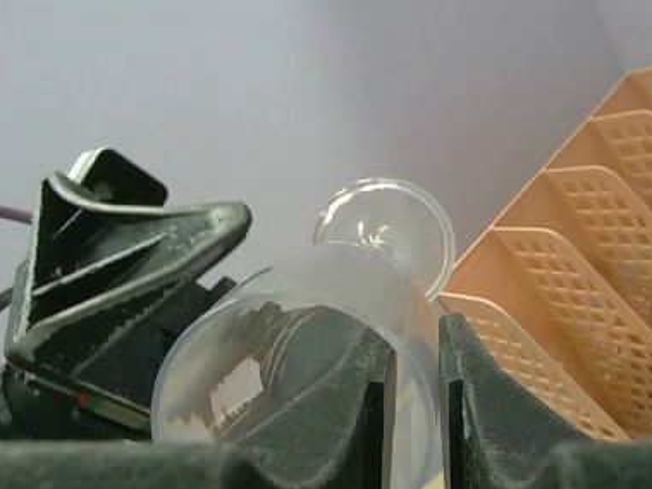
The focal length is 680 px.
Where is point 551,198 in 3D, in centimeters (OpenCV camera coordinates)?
(20.7, -4.2, 60.2)

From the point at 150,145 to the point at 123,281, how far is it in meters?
0.47

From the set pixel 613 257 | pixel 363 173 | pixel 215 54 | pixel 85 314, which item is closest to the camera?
pixel 85 314

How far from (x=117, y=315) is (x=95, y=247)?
0.167 feet

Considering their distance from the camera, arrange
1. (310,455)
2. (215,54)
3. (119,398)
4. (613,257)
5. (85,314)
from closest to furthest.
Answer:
(310,455), (85,314), (119,398), (613,257), (215,54)

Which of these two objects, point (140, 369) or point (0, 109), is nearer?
point (140, 369)

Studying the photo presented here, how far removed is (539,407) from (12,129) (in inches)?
25.77

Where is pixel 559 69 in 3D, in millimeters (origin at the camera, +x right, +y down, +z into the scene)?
(278, -209, 778)

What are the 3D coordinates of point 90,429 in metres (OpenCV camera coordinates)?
(-0.088, 0.070, 0.267)

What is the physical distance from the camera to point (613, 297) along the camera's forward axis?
516 millimetres

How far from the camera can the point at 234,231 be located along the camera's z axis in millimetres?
218

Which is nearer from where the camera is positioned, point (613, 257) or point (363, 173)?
point (613, 257)

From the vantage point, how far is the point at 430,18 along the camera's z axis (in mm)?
729

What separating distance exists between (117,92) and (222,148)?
10.8 cm

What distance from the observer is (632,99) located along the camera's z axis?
646 mm

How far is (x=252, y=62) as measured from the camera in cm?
69.2

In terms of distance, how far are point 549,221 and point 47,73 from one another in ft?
1.56

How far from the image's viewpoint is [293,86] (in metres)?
0.71

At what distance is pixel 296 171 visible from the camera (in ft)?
2.37

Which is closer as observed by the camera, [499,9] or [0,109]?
[0,109]

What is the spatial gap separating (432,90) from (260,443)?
0.70 m

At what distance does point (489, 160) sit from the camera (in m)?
0.78

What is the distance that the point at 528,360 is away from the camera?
0.52m
